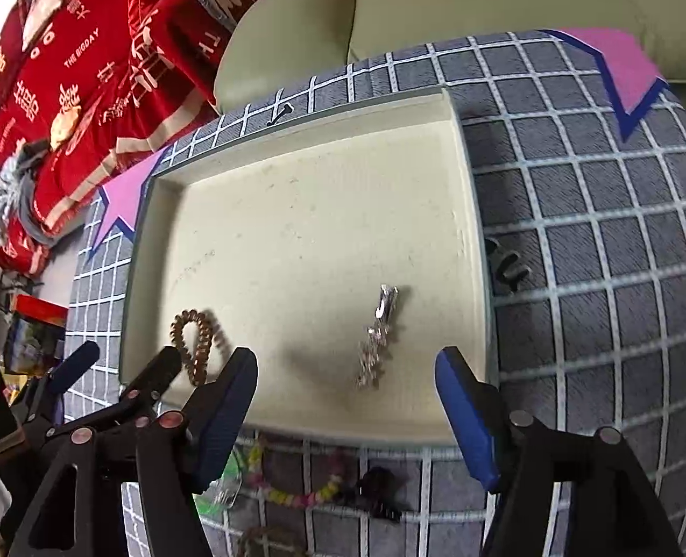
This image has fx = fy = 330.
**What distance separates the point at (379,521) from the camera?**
16.6 cm

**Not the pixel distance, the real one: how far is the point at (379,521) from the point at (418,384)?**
9.5 cm

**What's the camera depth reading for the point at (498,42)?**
21.1 cm

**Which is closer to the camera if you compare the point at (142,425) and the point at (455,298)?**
the point at (142,425)

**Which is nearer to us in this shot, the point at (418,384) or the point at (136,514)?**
the point at (418,384)

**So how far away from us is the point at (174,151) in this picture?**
35.1 cm

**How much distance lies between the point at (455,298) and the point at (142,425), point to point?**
16.6 cm

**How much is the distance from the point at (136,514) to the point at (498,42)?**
60.0 cm

